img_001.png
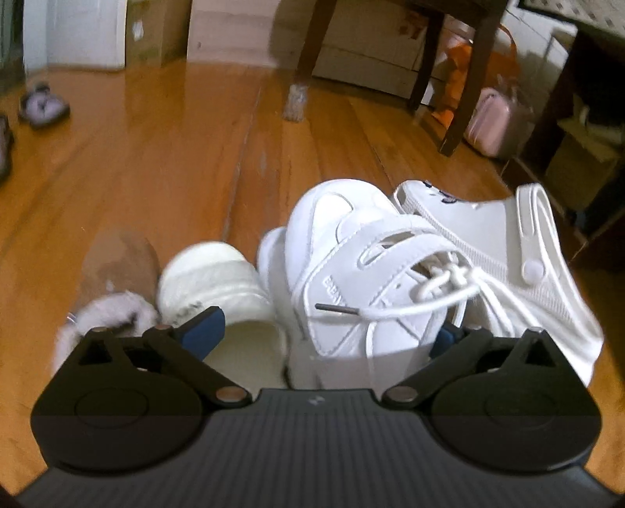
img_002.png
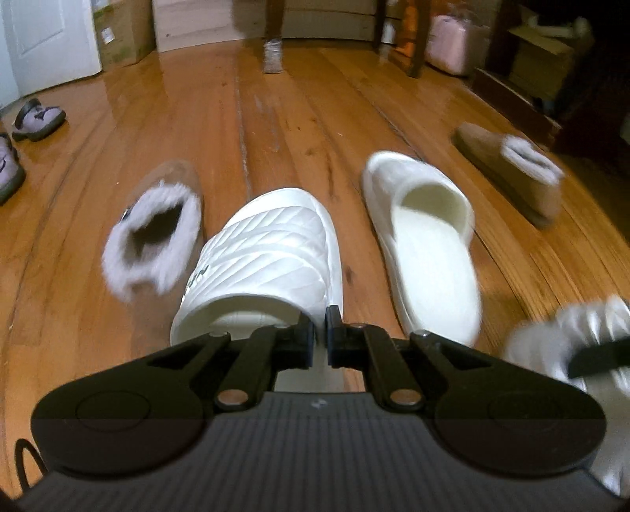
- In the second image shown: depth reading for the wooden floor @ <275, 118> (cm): 47
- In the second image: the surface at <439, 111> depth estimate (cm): 58
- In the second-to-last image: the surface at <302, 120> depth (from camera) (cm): 62
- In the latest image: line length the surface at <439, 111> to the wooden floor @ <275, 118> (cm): 37
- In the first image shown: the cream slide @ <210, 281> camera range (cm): 22
